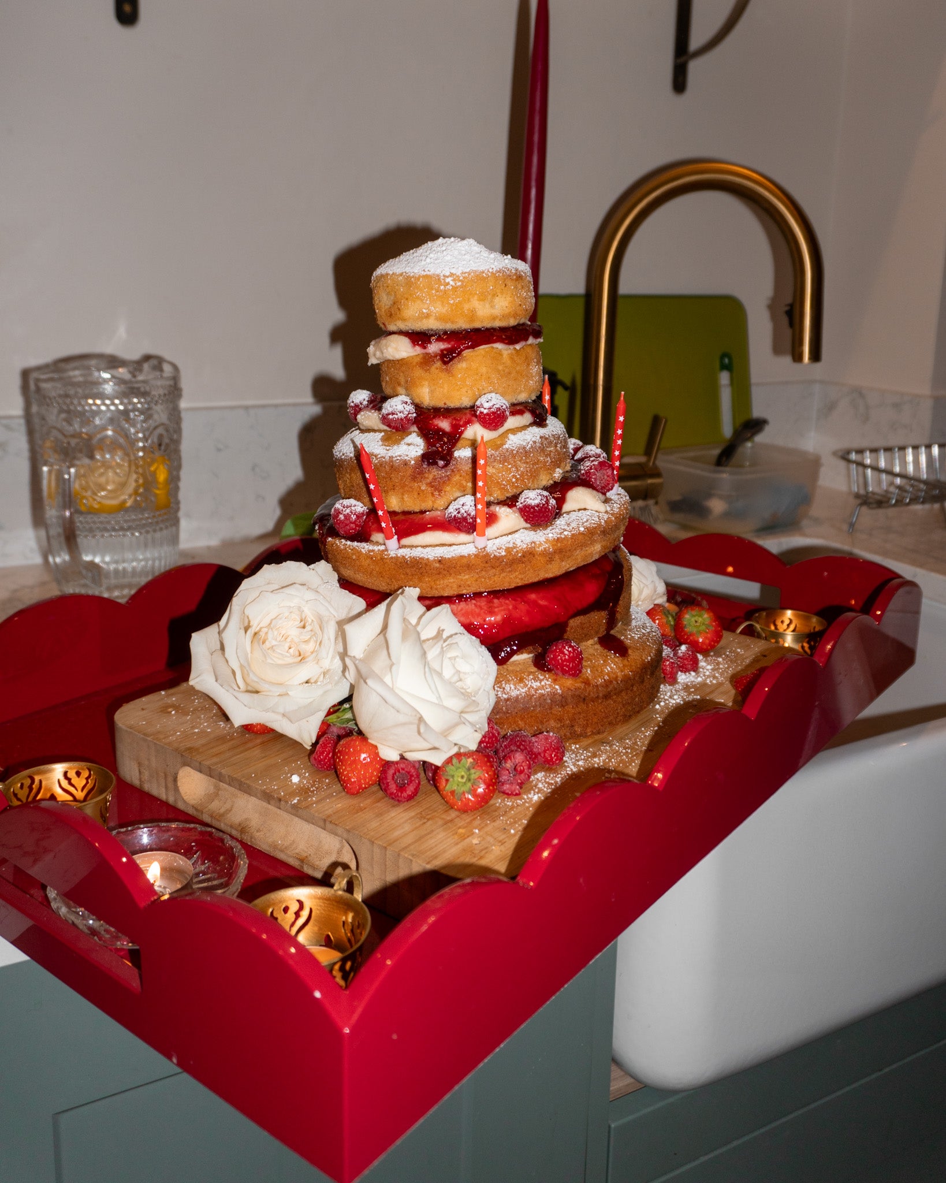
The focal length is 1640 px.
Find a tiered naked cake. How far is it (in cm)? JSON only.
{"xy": [529, 497], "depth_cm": 109.2}
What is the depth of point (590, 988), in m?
1.095
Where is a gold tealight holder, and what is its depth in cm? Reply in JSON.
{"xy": [324, 921], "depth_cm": 95.7}
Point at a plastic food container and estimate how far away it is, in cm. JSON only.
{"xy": [738, 487], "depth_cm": 190.1}
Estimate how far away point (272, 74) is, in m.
1.815
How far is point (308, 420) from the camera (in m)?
1.968
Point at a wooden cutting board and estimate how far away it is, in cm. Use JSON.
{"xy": [375, 822], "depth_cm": 101.6}
